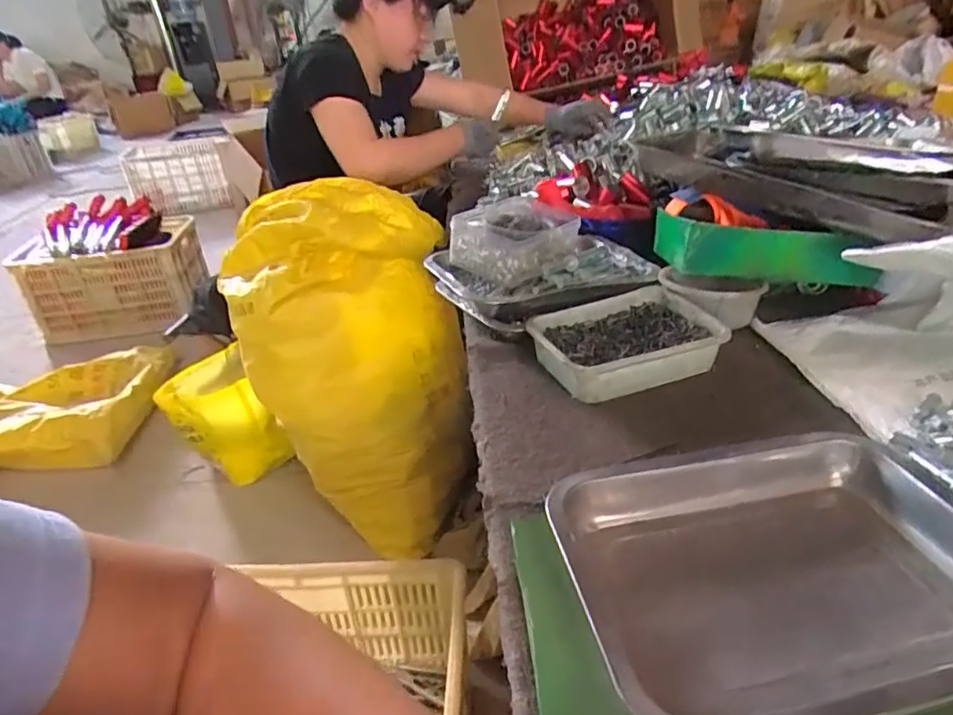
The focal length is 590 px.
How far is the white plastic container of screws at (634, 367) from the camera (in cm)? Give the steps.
Edge pixels: (544, 367), (719, 320)
Actual size ≈ 18.6 cm
Size in pixels = √((719 - 544)² + (367 - 320)²) = 181 px
Distance from the camera = focal length × actual size / size in pixels = 590 × 18.6 / 181 = 60.6 cm
